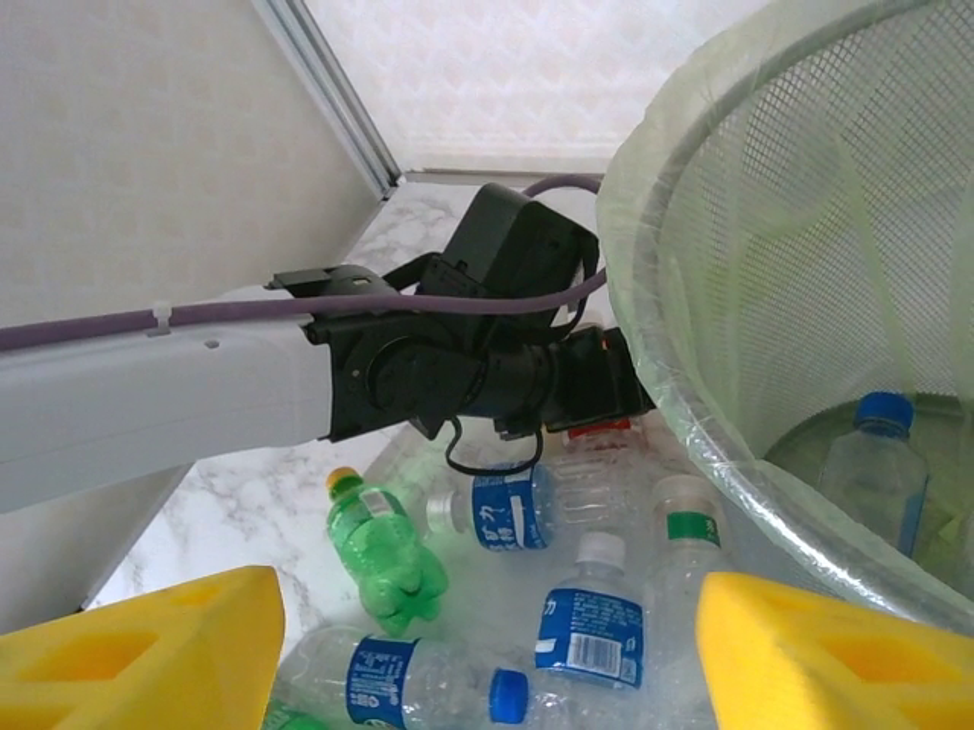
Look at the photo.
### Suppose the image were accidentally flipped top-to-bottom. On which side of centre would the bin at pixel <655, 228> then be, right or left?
Right.

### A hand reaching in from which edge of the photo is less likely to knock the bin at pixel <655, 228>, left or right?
Left.

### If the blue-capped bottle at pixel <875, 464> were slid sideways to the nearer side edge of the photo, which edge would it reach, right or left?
Right.

